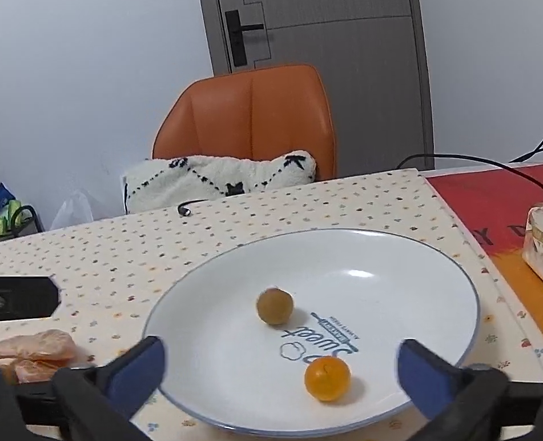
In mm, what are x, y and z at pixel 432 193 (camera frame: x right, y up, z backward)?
(190, 33, -479)

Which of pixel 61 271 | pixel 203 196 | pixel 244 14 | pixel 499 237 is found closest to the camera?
pixel 499 237

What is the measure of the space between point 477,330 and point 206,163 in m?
0.827

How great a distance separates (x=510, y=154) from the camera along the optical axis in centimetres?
113.0

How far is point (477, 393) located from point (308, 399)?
0.168 m

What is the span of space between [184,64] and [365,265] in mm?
1608

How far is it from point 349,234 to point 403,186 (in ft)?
0.737

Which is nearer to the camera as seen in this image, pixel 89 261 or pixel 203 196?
pixel 89 261

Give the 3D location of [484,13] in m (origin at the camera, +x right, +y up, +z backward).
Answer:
(0.648, 0.646, -1.083)

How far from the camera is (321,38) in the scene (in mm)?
1659

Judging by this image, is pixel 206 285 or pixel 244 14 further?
pixel 244 14

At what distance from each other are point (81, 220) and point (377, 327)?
5.310 ft

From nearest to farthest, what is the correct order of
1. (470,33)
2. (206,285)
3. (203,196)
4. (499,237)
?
(206,285) → (499,237) → (203,196) → (470,33)

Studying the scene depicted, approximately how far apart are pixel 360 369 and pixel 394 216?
0.794 feet

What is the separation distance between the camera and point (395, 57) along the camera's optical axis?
1.683 m

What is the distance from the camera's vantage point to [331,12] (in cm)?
161.5

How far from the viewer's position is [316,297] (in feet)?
1.052

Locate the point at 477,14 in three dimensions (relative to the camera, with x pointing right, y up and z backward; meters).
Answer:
(0.648, 0.664, -1.129)

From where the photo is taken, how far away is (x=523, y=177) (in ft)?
1.624

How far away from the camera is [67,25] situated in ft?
5.275

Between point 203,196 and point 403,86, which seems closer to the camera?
point 203,196

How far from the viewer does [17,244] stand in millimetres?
593

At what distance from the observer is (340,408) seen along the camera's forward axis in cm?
21.6
